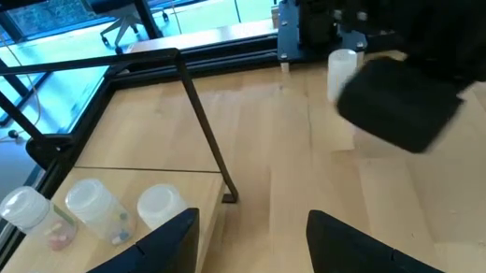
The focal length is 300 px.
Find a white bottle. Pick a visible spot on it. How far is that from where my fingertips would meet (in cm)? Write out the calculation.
Where the fingertips would meet: at (255, 224), depth: about 11.0 cm
White bottle: at (28, 209), depth: about 25.6 cm
Ahead = object depth - fingertip depth = 25.6 - 11.0 = 14.6 cm
Right of the fingertips: about -18.0 cm
Down from the fingertips: about 1.4 cm
Total distance = sqrt(ahead^2 + right^2 + down^2) = sqrt(14.6^2 + (-18.0)^2 + 1.4^2) = 23.2 cm
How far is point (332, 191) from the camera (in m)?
0.311
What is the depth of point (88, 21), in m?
3.051
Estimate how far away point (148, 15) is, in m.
2.238
